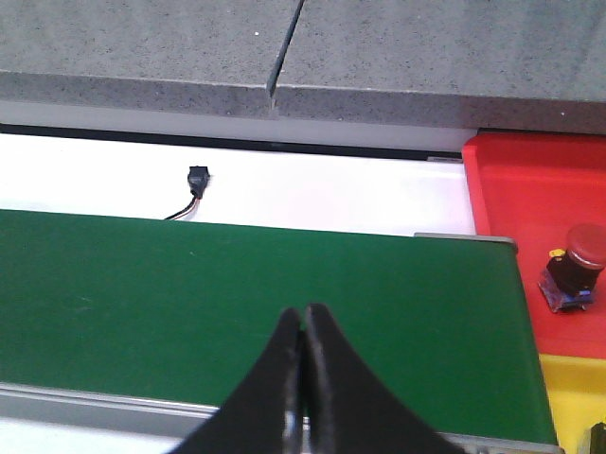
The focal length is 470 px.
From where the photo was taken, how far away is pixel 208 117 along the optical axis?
0.540 meters

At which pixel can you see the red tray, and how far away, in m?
(530, 189), 0.498 m

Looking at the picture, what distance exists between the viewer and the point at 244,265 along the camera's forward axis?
0.361 metres

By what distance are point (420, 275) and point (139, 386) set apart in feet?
0.685

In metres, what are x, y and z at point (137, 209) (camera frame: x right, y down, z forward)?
(-0.174, -0.007, 0.502)

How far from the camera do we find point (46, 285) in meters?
0.357

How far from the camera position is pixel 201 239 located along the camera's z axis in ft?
1.241

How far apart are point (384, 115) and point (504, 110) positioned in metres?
0.115

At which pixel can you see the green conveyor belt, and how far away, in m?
(143, 294), 0.347 m

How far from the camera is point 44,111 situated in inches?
22.47

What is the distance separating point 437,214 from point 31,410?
39.1 centimetres

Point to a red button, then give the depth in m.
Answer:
(577, 260), 0.356 m

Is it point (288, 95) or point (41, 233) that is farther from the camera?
point (288, 95)

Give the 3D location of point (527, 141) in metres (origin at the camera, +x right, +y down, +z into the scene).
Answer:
(0.240, -0.078, 0.494)

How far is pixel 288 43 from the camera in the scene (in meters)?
0.543

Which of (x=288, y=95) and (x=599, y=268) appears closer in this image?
(x=599, y=268)

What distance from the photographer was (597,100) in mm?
442

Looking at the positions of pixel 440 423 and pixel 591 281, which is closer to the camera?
pixel 440 423

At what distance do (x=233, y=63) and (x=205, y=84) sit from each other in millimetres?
46

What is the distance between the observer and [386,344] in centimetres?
31.4
